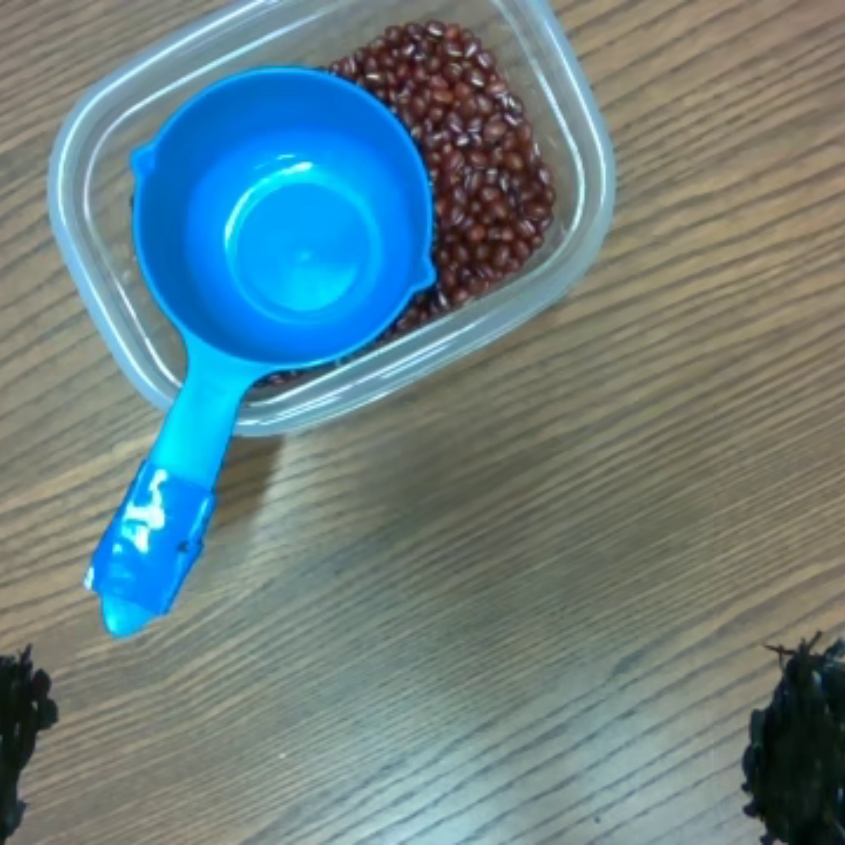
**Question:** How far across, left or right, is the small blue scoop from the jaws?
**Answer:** Best guess: 4.3 centimeters left.

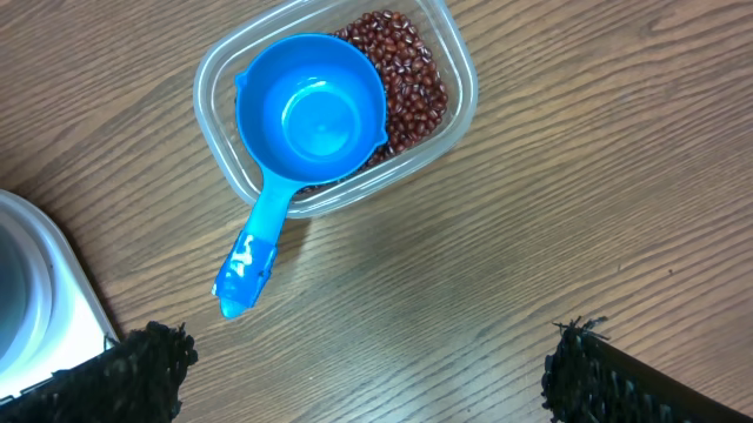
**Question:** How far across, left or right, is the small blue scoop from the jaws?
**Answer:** Best guess: 4.4 centimeters left.

